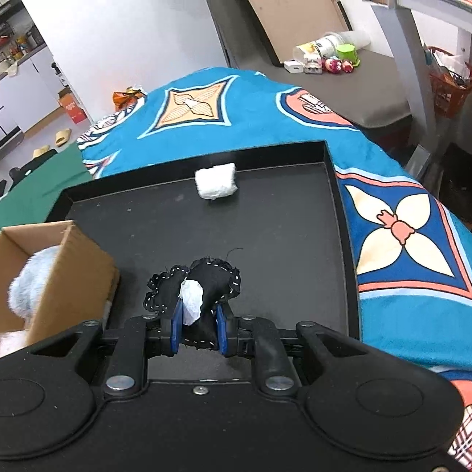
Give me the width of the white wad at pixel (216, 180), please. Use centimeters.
4.5 centimeters
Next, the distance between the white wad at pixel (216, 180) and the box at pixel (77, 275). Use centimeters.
17.7 centimeters
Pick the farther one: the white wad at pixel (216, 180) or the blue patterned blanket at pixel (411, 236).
The white wad
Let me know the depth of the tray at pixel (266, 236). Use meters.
0.271 meters
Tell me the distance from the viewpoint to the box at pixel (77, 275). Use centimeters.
22.8 centimeters
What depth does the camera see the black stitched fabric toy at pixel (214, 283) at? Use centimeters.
13.5 centimeters
